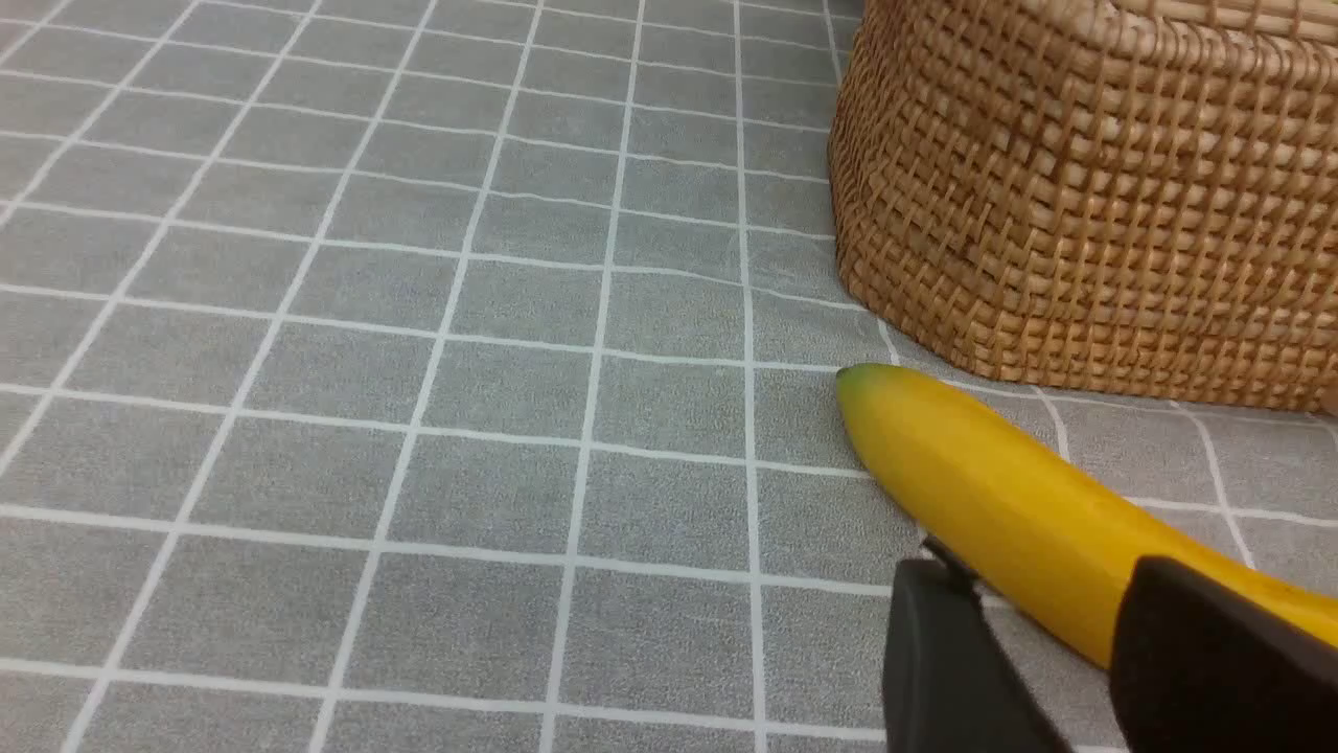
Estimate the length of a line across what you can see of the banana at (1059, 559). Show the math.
Actual size: about 3.7 cm
Opposite edges: (1029, 614), (1100, 486)
Size in pixels = sqrt((1100 - 1029)^2 + (614 - 486)^2) = 146 px
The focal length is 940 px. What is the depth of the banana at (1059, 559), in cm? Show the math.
Depth = focal length * actual size / size in pixels = 940 * 3.7 / 146 = 23.8 cm
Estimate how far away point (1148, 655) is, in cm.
11.0
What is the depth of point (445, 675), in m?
0.216
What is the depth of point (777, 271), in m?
0.339
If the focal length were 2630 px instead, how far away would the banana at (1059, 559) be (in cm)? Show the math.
Depth = focal length * actual size / size in pixels = 2630 * 3.7 / 146 = 66.7 cm
